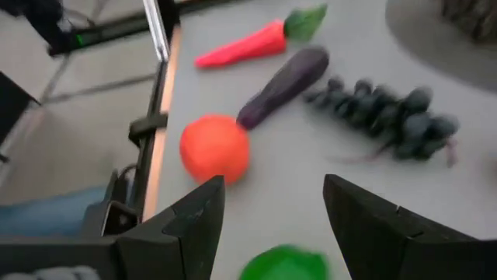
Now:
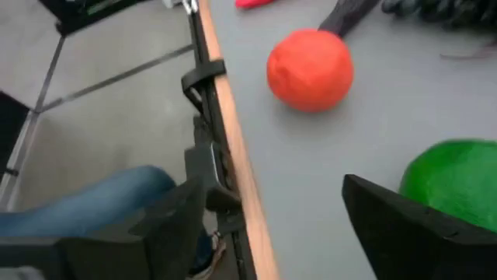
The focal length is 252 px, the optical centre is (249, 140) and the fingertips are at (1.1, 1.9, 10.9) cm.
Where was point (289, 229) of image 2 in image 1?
out of view
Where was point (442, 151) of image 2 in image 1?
[265, 257]
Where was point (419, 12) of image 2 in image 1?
[333, 107]
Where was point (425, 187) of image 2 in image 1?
out of view
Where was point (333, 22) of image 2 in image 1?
[255, 105]
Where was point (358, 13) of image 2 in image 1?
[278, 99]
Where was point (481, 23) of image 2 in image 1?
[371, 131]
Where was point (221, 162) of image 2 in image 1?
[118, 219]
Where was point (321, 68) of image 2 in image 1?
[212, 154]
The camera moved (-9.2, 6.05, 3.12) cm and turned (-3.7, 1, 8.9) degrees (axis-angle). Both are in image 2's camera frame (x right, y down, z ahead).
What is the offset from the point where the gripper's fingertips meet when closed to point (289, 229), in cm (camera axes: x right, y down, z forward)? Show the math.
Same point in image 1: out of view, so can't triangulate
Depth ≈ 20.2 cm
Right of the camera = (x - centre x) × depth / focal length = (289 - 249) × 20.2 / 252 = 3.2 cm
Down from the camera = (y - centre y) × depth / focal length = (229 - 140) × 20.2 / 252 = 7.1 cm
From the fingertips = (right, down, depth) - fingertips = (3.2, 7.1, 20.2) - (1.1, 1.9, 10.9) = (2.1, 5.2, 9.3) cm
Between the fingers? no
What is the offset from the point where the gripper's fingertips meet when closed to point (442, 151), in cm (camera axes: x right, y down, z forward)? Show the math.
Same point in image 1: (265, 257)
Lens distortion: small
Without the rotation = (265, 257) rotated by (3.7, -1, -8.9) degrees = (276, 234)
Shift in x = 276 - 442 = -166 px
Pixels from centre = 276 - 249 = 27 px
Depth = (focal length × move right - pixels from centre × move ahead) / shift = (252 × (-9.2) - 27 × 3.12) / (-166) = (-2318.4 - 84.24) / (-166) = -2402.64 / (-166) = 14.5 cm
Right of the camera ≈ 11.3 cm
Down from the camera ≈ 0.6 cm
From the fingertips = (right, down, depth) - fingertips = (11.3, 0.6, 14.5) - (1.1, 1.9, 10.9) = (10.2, -1.3, 3.6) cm
Between the fingers? no
